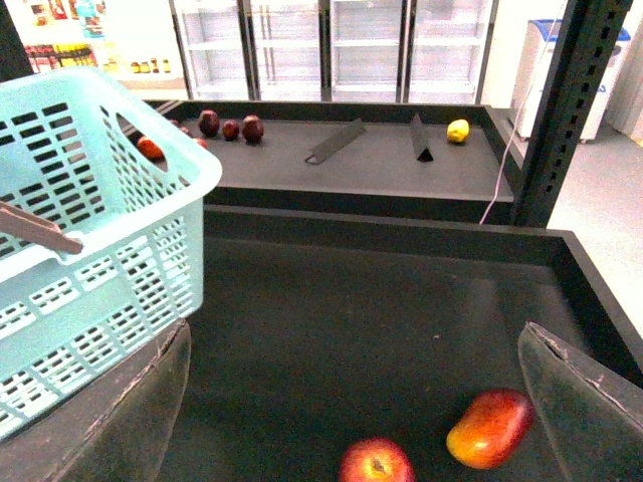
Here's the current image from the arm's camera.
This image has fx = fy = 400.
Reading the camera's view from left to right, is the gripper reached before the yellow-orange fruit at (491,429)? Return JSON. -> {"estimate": "yes"}
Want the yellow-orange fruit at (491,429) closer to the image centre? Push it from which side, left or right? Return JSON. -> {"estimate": "right"}
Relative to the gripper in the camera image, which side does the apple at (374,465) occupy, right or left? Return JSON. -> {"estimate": "right"}
